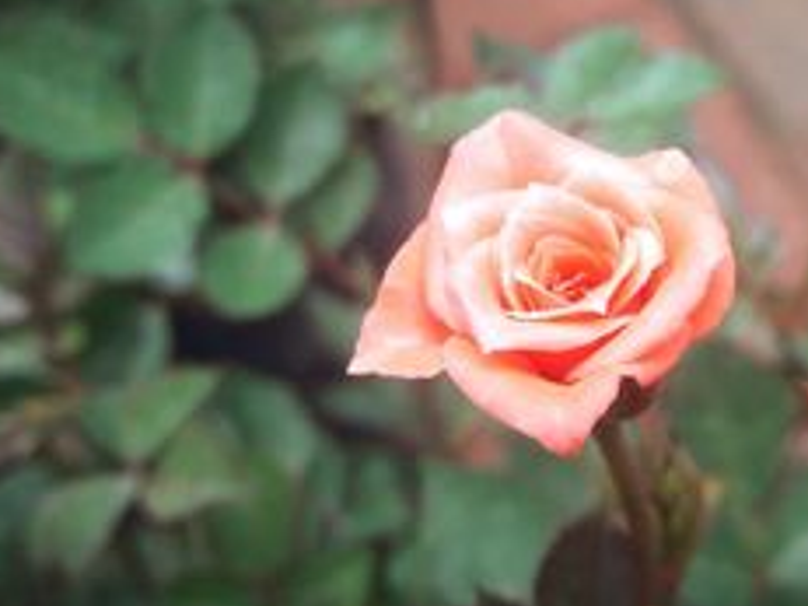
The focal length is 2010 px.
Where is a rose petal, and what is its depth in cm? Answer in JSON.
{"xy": [519, 159], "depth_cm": 31.7}
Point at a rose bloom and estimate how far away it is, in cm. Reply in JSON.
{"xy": [550, 278], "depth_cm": 30.0}
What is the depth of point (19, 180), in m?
0.542
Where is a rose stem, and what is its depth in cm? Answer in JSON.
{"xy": [634, 506], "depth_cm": 34.6}
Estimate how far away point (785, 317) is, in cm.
52.0
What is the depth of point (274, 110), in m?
0.479
